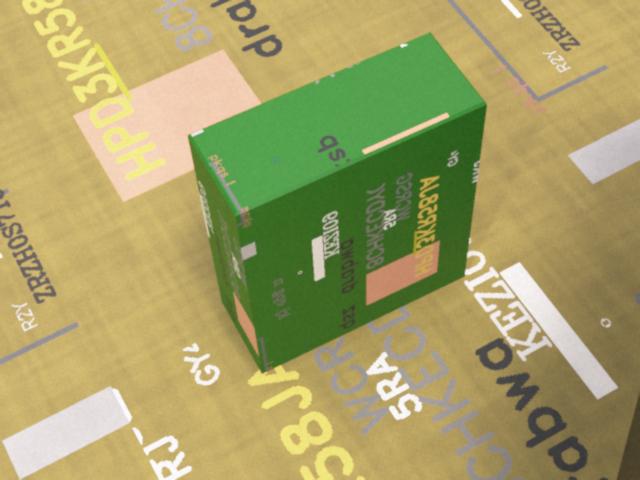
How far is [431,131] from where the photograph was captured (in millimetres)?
313

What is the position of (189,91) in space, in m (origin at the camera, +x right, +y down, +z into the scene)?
(-0.048, -0.055, 0.439)

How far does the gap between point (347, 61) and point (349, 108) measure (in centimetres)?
13.2

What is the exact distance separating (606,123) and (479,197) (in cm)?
5.7

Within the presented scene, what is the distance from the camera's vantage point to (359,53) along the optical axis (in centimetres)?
44.7

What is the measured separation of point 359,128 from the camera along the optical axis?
1.025 feet

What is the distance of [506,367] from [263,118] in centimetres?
11.8

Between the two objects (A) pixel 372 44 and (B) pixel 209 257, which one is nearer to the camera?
(B) pixel 209 257

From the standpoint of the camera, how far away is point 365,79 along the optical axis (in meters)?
0.32

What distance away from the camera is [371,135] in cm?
31.1

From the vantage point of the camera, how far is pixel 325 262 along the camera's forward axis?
339 millimetres

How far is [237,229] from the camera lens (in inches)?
11.99

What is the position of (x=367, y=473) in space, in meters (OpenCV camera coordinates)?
(0.014, 0.070, 0.356)

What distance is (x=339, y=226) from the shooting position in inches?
12.90

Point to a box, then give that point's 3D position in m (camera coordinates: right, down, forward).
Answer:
[341, 198], at (0.006, -0.011, 0.317)

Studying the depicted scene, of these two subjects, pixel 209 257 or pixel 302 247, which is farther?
pixel 209 257

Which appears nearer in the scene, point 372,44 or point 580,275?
point 580,275

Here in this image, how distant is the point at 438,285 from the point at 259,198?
0.341 ft
